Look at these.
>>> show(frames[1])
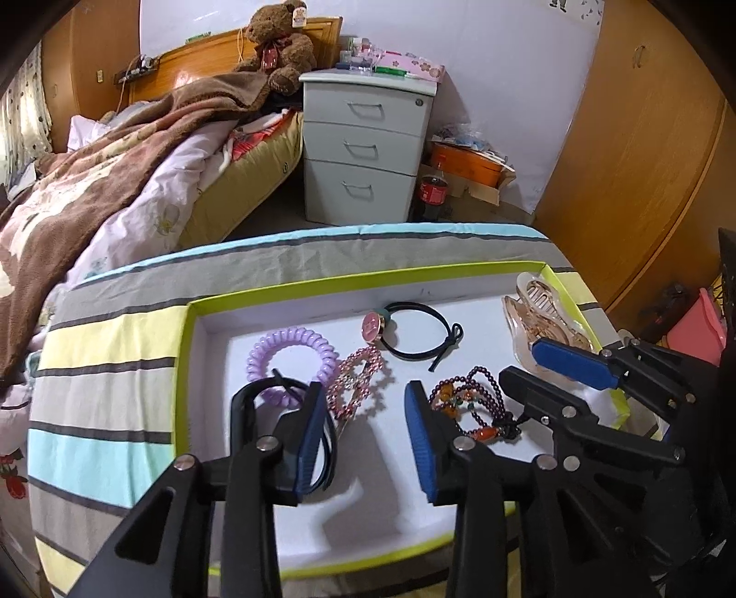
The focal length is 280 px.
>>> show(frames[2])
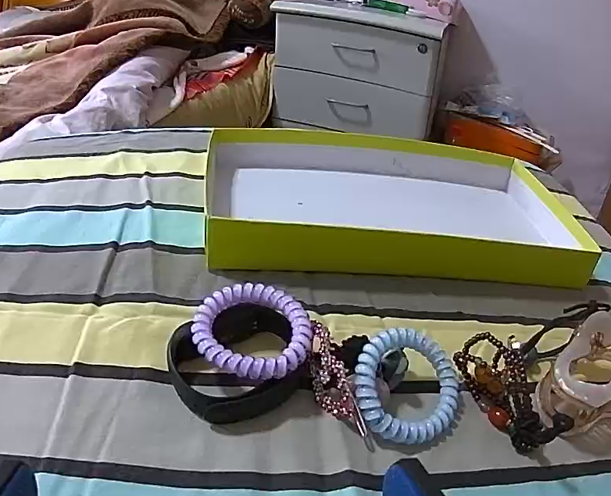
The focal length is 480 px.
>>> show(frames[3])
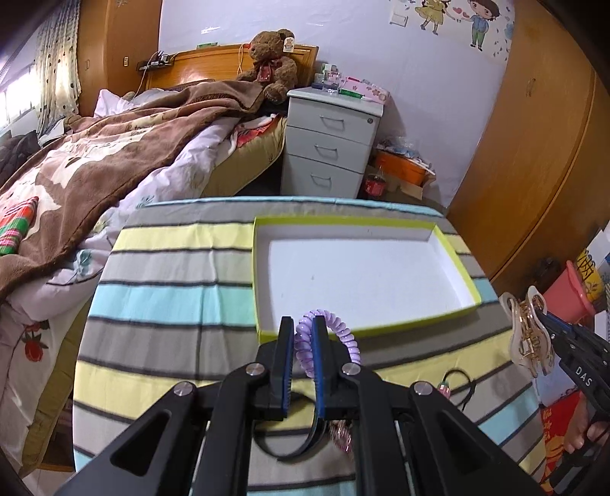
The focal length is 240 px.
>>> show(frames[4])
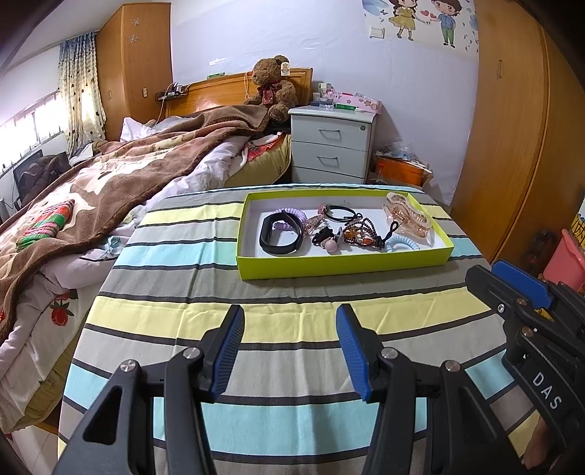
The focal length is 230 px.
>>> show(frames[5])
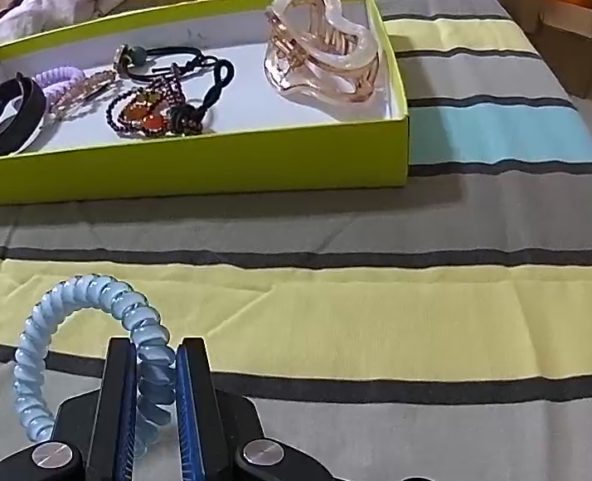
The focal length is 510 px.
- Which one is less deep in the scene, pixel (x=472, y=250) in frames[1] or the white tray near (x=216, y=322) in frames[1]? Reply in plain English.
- It looks like the white tray near (x=216, y=322) in frames[1] is nearer.
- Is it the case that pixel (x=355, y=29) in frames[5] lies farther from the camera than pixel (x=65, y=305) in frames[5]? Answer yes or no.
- yes
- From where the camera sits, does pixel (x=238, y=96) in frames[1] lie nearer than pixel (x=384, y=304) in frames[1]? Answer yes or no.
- no
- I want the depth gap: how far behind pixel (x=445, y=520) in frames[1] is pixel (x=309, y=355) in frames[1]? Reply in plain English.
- Roughly 52 millimeters.
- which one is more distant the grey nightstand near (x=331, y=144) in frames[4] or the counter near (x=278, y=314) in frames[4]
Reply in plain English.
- The grey nightstand is the farther one.
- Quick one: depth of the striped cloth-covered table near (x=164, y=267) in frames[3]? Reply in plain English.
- It's 250 millimeters away.
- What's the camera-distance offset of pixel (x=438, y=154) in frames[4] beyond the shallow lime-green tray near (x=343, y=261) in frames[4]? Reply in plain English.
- Just about 880 millimeters.
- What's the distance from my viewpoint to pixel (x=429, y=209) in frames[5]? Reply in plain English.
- The camera is 204 millimeters from pixel (x=429, y=209) in frames[5].
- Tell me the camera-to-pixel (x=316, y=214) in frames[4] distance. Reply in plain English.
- Somewhere near 350 millimeters.
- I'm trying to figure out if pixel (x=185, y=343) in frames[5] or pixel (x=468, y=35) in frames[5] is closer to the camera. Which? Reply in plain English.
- It looks like pixel (x=185, y=343) in frames[5] is nearer.
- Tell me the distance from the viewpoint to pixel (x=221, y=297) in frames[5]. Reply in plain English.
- I'd estimate 185 millimeters.
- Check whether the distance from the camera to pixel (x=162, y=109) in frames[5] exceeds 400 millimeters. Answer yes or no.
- no
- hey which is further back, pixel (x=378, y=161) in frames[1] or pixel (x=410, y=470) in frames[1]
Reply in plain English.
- Pixel (x=378, y=161) in frames[1] is more distant.
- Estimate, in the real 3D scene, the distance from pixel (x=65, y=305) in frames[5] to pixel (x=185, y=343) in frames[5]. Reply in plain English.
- 45 millimeters
